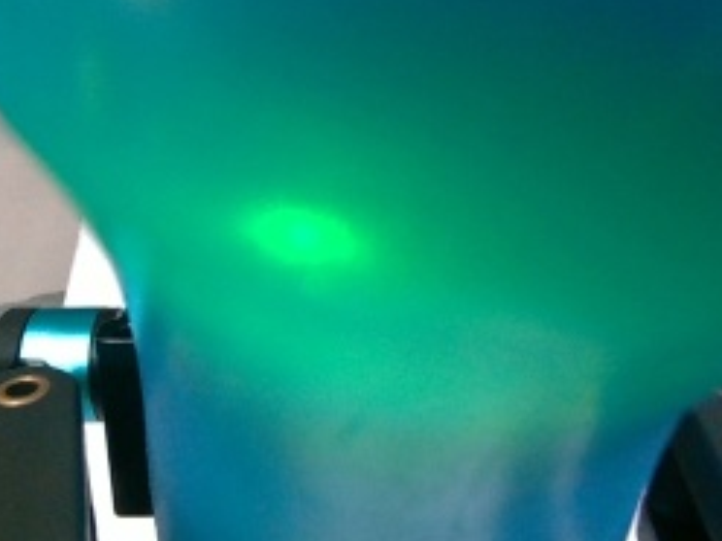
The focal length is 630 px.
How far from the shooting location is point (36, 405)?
0.07m

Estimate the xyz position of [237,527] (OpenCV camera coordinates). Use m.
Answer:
(-0.014, 0.028, 0.070)

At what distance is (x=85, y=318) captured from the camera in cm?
8.8

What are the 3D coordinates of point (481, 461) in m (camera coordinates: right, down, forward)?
(0.011, 0.018, 0.065)

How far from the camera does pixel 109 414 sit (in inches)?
3.42

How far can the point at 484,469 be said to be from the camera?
0.07 metres

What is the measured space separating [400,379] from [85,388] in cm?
4.7

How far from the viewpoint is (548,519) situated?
71mm

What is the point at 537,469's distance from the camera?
66 millimetres

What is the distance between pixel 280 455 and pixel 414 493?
1.4cm

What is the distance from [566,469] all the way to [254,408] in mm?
32

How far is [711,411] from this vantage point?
0.258 ft

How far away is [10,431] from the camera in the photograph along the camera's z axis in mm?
61

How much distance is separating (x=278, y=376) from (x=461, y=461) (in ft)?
0.07

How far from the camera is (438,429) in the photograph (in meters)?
0.06

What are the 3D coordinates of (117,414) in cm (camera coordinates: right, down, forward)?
(-3.5, 2.1, 8.7)

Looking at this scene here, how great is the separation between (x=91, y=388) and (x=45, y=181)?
128.0 cm
